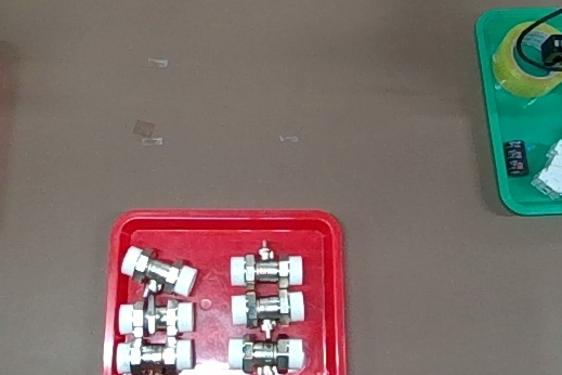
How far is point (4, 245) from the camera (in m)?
1.052
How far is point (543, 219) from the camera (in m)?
1.053
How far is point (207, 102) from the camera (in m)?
1.127
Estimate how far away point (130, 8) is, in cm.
118.2
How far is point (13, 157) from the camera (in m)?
1.099
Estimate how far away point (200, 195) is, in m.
1.079
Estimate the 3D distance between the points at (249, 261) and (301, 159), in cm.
18.7
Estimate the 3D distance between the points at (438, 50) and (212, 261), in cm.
49.7
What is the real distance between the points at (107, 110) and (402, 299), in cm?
53.5
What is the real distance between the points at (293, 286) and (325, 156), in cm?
20.8
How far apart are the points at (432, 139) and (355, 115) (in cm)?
12.5
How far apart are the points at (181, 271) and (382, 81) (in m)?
0.437
